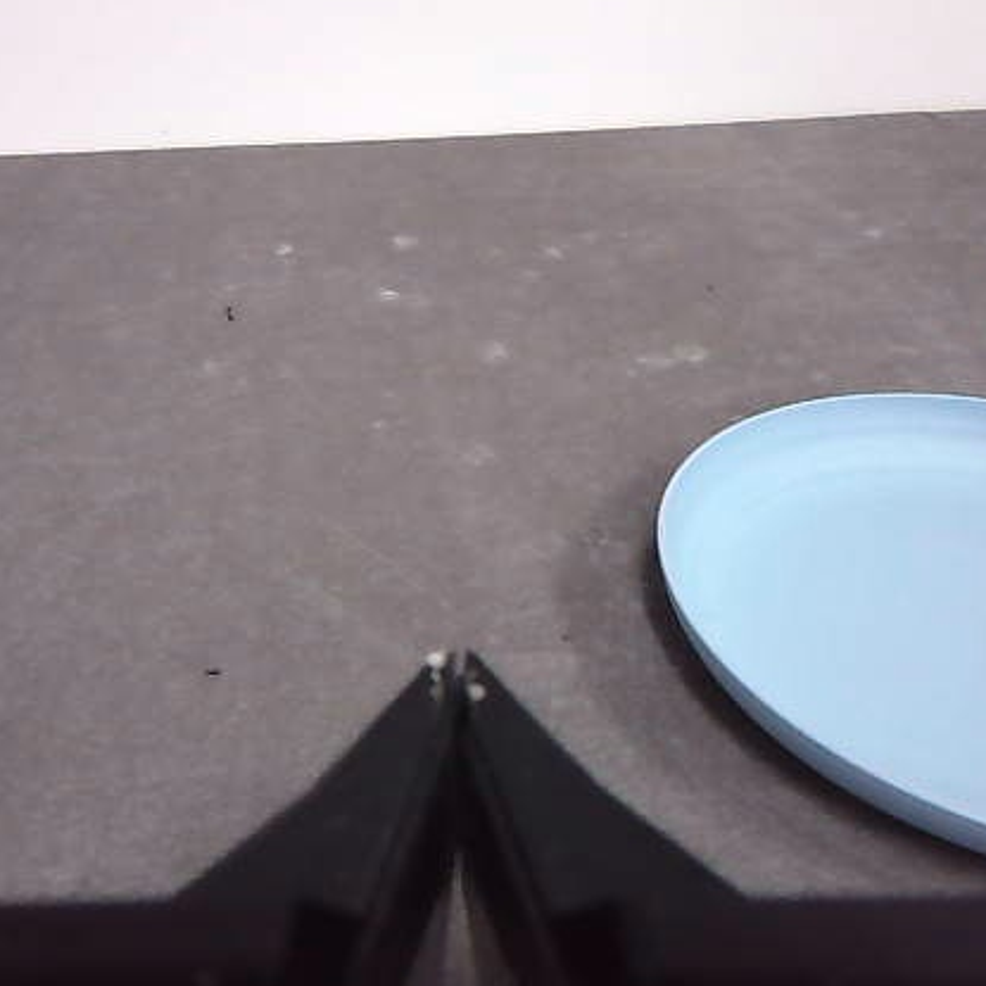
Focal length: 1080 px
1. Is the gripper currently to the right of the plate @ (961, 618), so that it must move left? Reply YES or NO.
NO
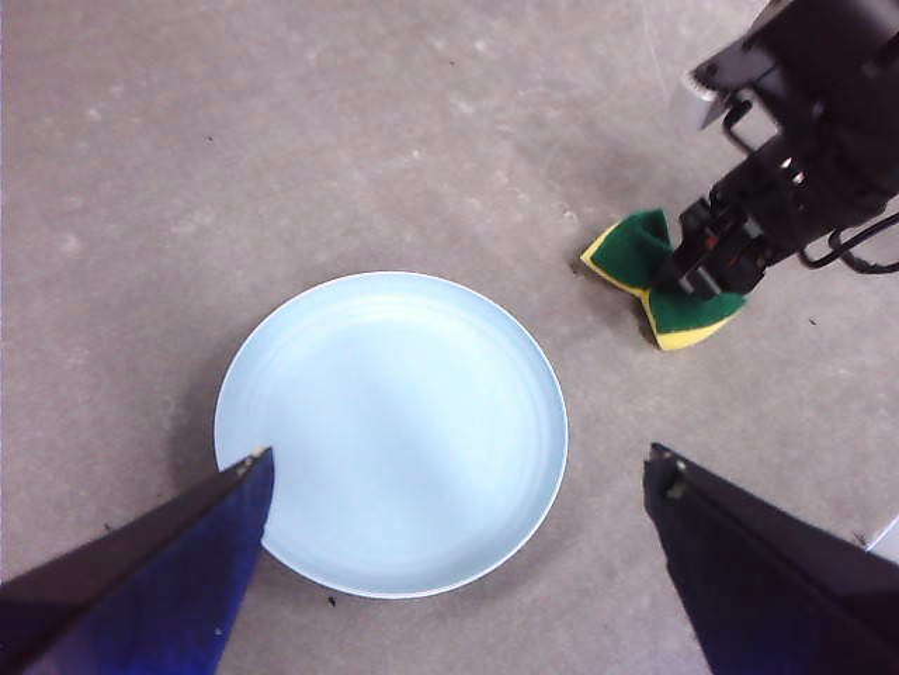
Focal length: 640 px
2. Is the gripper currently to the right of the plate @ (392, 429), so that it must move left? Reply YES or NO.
YES
